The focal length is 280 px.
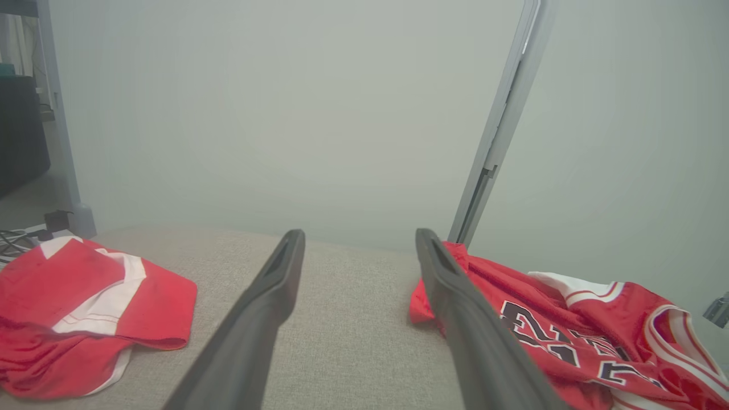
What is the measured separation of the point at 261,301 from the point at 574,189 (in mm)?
853

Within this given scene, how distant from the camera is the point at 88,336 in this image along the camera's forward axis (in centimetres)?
19.4

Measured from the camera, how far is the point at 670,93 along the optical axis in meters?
0.61

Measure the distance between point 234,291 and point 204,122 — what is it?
455 millimetres

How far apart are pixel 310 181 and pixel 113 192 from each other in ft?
1.53

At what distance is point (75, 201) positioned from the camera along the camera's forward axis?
640 millimetres

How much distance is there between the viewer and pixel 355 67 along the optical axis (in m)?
0.58

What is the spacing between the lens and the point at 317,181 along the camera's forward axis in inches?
26.01

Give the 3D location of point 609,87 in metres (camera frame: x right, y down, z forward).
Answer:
(0.554, -0.293, 0.607)

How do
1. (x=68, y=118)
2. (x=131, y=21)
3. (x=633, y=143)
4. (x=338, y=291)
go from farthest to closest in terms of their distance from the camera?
(x=633, y=143) > (x=68, y=118) > (x=131, y=21) > (x=338, y=291)

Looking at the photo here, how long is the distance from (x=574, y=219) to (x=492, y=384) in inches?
34.16

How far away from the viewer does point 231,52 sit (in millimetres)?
544

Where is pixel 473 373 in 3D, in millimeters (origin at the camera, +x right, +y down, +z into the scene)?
(24, 35, 61)

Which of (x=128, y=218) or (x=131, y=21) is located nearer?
(x=131, y=21)

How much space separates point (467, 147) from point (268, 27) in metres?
0.49

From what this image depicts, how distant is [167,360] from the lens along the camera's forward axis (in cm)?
21.7

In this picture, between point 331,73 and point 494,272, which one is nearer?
point 494,272

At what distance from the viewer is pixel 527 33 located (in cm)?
57.8

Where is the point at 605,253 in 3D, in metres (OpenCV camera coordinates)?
(0.689, 0.105, 0.777)

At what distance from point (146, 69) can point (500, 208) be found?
0.86 meters

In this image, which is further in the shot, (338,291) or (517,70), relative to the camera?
(517,70)

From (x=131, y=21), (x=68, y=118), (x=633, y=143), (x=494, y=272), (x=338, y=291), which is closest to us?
(x=338, y=291)

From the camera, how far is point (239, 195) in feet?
2.16
